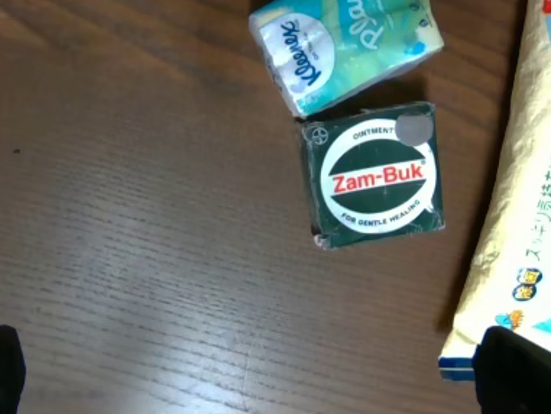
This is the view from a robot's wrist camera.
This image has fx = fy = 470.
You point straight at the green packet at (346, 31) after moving 4.4 cm right and 4.4 cm up.
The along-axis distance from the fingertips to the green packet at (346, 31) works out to 14.2 cm.
